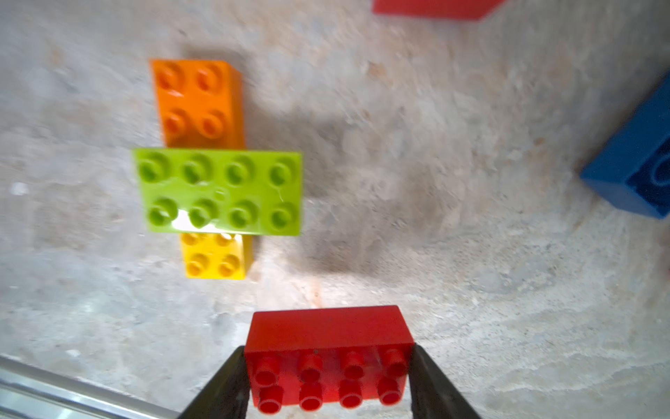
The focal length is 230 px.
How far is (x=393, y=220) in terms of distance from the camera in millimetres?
136

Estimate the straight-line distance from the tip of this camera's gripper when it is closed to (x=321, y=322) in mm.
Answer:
12

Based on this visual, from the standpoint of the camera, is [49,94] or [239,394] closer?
[239,394]

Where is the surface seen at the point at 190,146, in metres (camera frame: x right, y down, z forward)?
(-0.061, -0.032, 0.106)

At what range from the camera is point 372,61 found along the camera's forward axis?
113 millimetres

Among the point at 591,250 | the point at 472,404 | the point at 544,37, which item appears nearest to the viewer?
the point at 544,37

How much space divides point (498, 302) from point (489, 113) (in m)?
0.109

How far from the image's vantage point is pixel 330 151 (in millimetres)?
125

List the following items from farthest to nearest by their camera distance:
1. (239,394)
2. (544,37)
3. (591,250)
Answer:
(591,250), (544,37), (239,394)

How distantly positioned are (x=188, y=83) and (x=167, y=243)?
3.42 inches

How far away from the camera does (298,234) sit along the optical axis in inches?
3.90

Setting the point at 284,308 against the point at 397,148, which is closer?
the point at 397,148

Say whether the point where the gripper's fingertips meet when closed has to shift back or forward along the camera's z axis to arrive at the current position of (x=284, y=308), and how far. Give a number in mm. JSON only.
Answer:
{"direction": "forward", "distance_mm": 59}

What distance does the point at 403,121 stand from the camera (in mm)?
120

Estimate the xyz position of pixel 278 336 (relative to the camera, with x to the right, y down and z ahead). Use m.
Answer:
(-0.018, 0.041, 0.090)

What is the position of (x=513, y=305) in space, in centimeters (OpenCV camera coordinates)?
(12.3, 5.1, 15.2)

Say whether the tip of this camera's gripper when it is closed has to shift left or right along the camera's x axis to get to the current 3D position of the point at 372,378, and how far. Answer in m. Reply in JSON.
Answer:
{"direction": "right", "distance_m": 0.018}

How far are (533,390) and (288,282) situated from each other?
0.650 ft

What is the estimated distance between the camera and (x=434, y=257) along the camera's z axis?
0.142m

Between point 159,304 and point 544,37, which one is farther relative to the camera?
point 159,304

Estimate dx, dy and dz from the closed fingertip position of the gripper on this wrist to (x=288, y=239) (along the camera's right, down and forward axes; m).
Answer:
(-0.022, -0.040, 0.045)

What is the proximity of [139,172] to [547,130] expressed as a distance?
0.627ft

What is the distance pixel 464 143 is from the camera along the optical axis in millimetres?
123

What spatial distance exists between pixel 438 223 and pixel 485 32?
0.088 meters

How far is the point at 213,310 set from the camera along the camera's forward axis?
15.5cm

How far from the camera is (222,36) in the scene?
0.111 m

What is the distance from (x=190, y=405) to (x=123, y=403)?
180 millimetres
